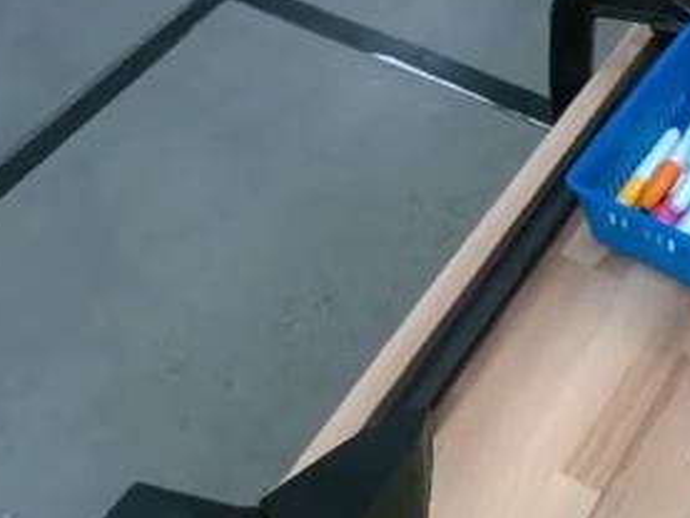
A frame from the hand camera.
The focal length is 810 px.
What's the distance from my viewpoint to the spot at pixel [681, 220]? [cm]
About 43.3 cm.
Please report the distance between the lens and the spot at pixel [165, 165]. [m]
About 1.892 m.
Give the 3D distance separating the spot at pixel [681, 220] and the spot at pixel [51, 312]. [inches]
About 58.7 in.
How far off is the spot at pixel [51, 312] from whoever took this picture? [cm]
About 172.0 cm.
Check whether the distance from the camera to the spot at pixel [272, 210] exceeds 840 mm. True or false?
True.
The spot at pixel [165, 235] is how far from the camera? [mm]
About 1767 mm.
